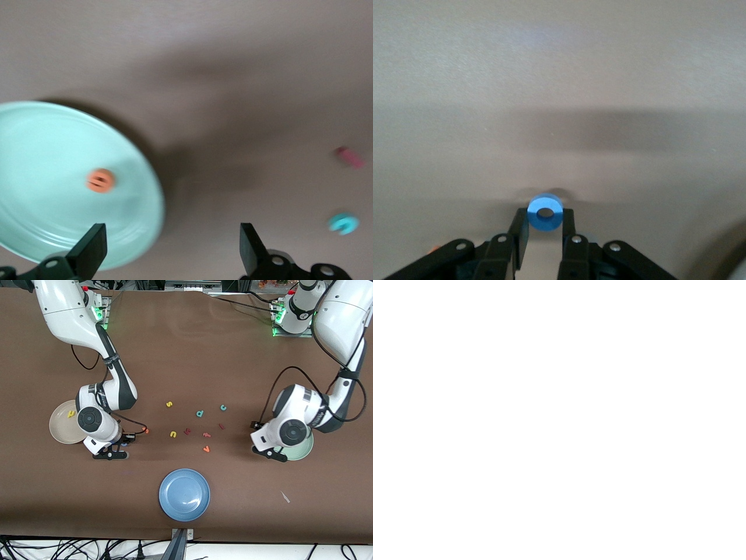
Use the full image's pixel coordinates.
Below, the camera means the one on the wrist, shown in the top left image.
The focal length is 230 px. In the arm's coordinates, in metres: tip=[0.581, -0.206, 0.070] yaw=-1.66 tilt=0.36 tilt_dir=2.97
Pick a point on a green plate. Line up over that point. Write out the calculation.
Green plate: at (35, 133)
Going straight down, the gripper lands at: (180, 171)
Error right in the picture ≈ -0.133 m
Error up in the picture ≈ 0.047 m
Picture right, in the arm's axes = (cos(yaw), sin(yaw)) = (cos(-1.66), sin(-1.66)) = (-0.089, -0.996)
Picture up, in the arm's axes = (-sin(yaw), cos(yaw)) = (0.996, -0.089)
Move = error right × picture right + error up × picture up = -0.133 × (-0.089, -0.996) + 0.047 × (0.996, -0.089) = (0.059, 0.128) m
Target = tip + move = (0.581, -0.206) + (0.059, 0.128) = (0.640, -0.078) m
Length of the move = √(0.059² + 0.128²) = 0.141 m
Lined up to begin with (within 0.02 m)? 0.141 ≥ 0.02, so no
